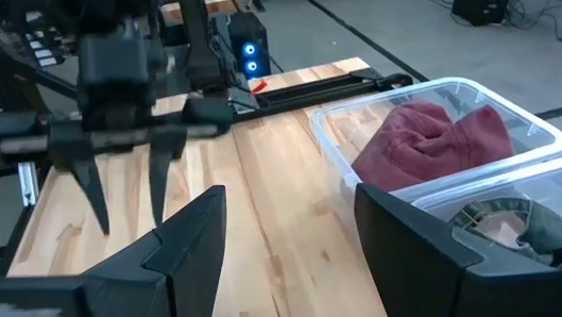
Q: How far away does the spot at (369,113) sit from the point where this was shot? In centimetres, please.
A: 54.2
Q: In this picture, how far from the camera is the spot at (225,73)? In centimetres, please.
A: 67.2
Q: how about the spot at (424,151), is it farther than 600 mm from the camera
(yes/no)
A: No.
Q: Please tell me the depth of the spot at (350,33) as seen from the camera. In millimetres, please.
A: 3293
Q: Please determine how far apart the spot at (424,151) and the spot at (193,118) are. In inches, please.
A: 10.2
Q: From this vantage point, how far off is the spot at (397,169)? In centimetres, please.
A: 39.9
